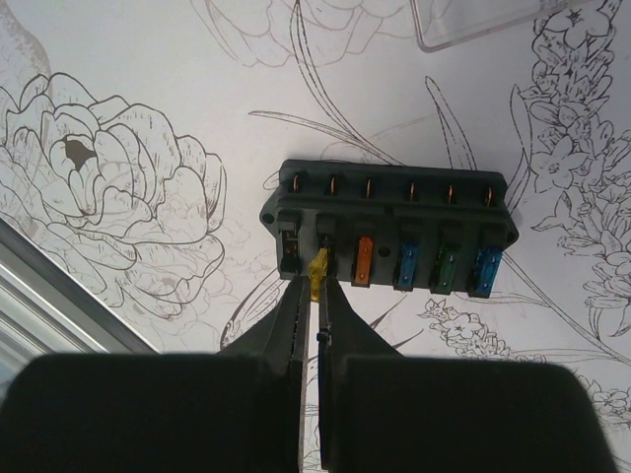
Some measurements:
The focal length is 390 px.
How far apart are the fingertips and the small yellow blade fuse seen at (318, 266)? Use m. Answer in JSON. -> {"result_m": 0.012}
